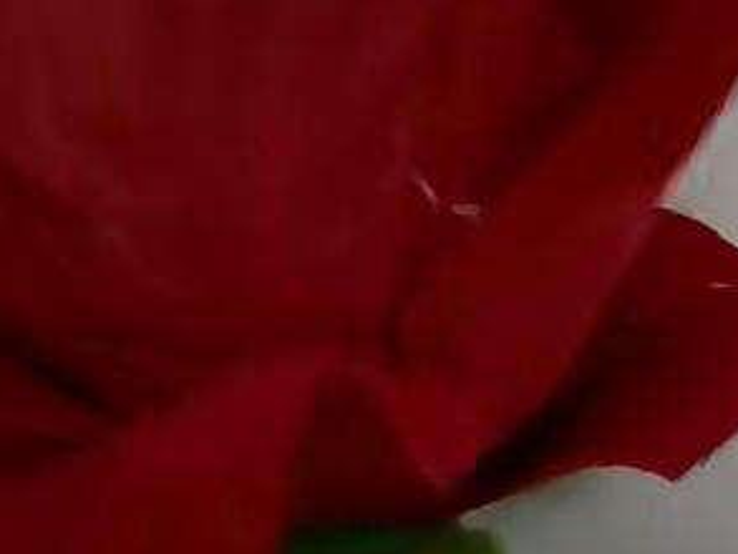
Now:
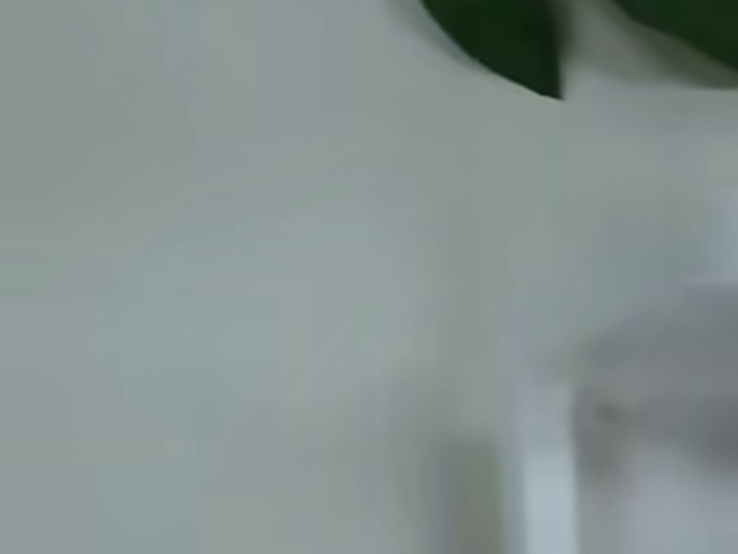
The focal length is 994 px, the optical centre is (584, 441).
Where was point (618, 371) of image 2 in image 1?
out of view
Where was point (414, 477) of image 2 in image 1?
out of view
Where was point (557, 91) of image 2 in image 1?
out of view
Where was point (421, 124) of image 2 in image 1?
out of view
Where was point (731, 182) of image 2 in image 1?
out of view
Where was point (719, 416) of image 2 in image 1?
out of view
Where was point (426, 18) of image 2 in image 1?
out of view
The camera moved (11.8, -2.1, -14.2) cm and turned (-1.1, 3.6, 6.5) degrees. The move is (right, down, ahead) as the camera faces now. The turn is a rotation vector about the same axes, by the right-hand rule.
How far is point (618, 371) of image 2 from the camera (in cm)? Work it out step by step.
Same point in image 1: out of view, so can't triangulate
Depth by eye ≈ 26.0 cm
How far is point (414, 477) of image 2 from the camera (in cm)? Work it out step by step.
Same point in image 1: out of view, so can't triangulate
Depth by eye ≈ 25.6 cm
